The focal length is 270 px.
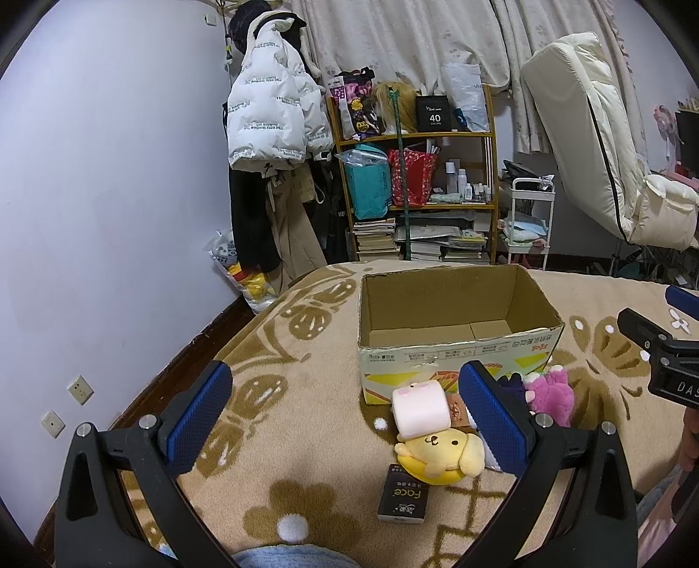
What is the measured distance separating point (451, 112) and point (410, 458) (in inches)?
48.01

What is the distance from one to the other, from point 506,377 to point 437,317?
0.158m

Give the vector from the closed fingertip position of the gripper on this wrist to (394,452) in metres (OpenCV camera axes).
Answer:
(0.056, 0.153, 0.127)

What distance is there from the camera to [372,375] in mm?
278

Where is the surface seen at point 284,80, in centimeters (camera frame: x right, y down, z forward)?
(-22.1, -74.4, 75.5)

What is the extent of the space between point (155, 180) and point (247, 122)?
49.0 cm

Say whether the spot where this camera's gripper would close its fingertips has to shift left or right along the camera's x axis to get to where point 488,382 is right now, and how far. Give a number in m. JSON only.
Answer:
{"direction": "right", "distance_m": 0.052}

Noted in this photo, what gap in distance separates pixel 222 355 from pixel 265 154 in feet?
2.029

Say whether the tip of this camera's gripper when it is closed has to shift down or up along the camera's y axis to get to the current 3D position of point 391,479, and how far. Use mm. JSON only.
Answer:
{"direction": "down", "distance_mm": 161}

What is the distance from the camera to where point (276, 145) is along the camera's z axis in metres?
0.781

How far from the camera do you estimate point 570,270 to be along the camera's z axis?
1215mm

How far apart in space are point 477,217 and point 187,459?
131.1 centimetres

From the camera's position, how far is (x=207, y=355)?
115.0 cm

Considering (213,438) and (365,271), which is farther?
(365,271)

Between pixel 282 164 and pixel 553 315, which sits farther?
pixel 282 164

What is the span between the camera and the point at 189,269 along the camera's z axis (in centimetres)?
106.5

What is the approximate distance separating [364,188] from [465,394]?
42.85 inches

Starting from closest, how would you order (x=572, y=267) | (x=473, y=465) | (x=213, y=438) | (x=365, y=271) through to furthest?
(x=473, y=465), (x=213, y=438), (x=365, y=271), (x=572, y=267)

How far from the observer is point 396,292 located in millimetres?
384

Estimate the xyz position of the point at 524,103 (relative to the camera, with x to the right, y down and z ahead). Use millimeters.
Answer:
(822, -835, 815)

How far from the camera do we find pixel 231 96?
72.5 cm

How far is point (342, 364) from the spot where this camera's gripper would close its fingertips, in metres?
0.279

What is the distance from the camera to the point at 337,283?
61.3cm

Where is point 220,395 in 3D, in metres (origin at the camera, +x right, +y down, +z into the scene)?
(-0.047, 0.042, 0.088)

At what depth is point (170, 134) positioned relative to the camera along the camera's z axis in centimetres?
86.1

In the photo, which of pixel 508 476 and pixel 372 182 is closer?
pixel 508 476

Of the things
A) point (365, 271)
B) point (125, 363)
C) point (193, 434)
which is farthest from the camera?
point (125, 363)
